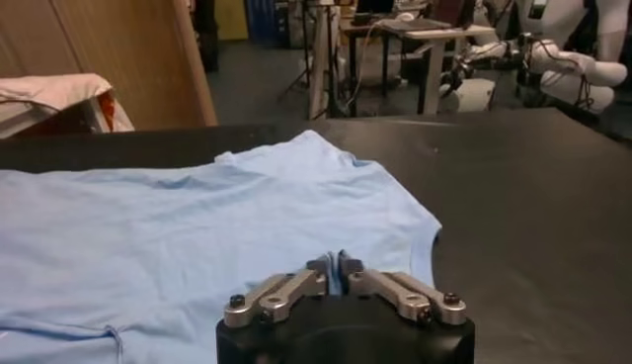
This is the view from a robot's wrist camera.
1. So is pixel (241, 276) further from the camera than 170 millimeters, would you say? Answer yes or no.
Yes
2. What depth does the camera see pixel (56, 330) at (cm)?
23.2 centimeters
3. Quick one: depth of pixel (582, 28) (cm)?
135.8 centimeters
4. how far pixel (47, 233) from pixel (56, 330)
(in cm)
15.6 centimeters
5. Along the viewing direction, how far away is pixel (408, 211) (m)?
0.328 meters
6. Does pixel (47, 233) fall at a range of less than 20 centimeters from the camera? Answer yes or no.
No
